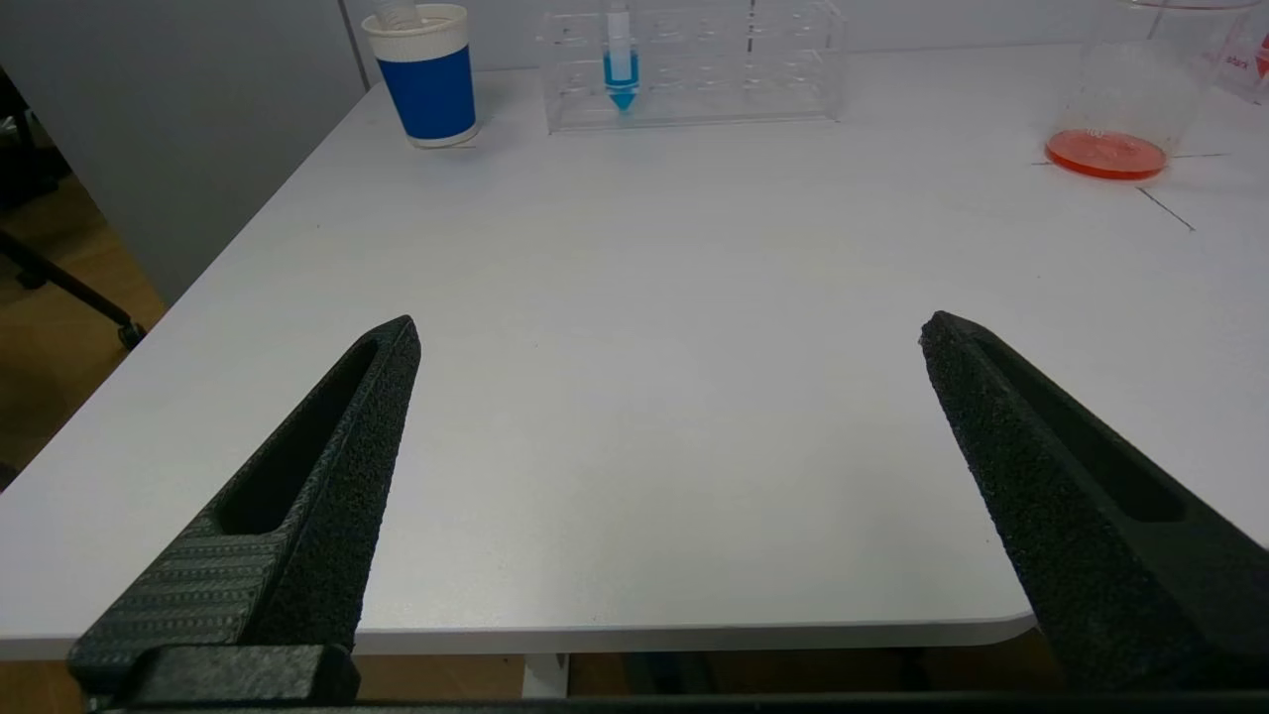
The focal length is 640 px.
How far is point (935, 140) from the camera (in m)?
0.48
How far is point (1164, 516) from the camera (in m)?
0.08
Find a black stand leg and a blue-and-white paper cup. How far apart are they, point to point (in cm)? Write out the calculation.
Black stand leg: at (37, 266), depth ≈ 153.8 cm
Blue-and-white paper cup: at (424, 58), depth ≈ 46.7 cm
Offset across the image ≈ 128.5 cm
Depth offset = 153.8 − 46.7 = 107.1 cm
Straight-line distance = √(offset across the image² + depth offset²) = √(128.5² + 107.1²) = 167.3 cm
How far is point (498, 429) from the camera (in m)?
0.28
